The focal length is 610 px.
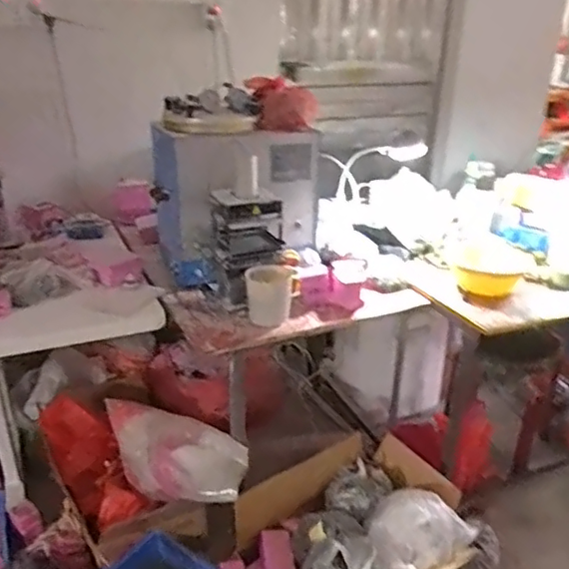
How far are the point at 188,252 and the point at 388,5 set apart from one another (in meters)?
1.55

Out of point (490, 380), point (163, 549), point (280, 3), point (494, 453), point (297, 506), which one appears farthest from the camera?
point (490, 380)

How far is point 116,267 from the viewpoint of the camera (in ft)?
5.53

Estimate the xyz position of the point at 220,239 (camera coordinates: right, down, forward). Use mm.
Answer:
(-159, -112, 1529)

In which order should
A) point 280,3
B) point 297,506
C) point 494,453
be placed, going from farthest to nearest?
point 280,3 > point 494,453 > point 297,506

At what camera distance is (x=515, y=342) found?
2.34m

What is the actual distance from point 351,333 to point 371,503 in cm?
80.9

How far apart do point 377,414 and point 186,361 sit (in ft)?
2.40

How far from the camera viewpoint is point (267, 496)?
1602mm

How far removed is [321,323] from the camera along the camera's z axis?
4.977 ft

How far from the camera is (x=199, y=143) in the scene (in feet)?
5.03

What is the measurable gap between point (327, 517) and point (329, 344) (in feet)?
3.02

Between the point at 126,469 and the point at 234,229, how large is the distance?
0.72 meters

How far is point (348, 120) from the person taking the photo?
267.6 centimetres

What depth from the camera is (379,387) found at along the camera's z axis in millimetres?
2215

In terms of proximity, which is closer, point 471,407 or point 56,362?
point 471,407

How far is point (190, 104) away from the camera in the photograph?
157.5cm

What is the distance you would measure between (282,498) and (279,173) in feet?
2.85

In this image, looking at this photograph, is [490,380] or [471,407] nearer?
[471,407]

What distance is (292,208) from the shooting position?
5.491ft

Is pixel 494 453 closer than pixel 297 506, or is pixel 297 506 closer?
pixel 297 506

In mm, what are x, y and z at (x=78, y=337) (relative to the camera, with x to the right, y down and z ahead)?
(-484, 127, 1453)

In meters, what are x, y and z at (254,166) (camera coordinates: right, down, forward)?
(-0.070, -0.275, 1.436)
